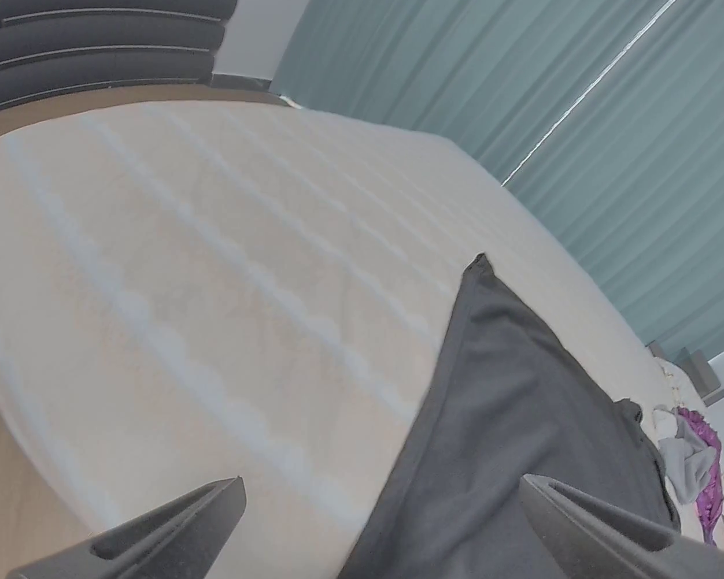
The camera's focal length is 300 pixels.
### Could you estimate how much farther pixel <582, 149> is from the camera than pixel <205, 342>?
42.0 in.

### Nearer to camera: pixel <288, 362>, or pixel <236, 460>?
Pixel <236, 460>.

### Which is the more distant of pixel <180, 296> and pixel <587, 148>?
Pixel <587, 148>.

### Compute the depth of pixel <389, 483> in camera coordinates.
5.8 in.

### Next, the distance between pixel <587, 148> and pixel <288, 362>.
67.8 in.

### What's the 3D distance pixel <180, 296> to pixel <389, 483>?
6.4 in.

### Let me check the distance from pixel <205, 342> to pixel <582, 149>.
68.9 in.

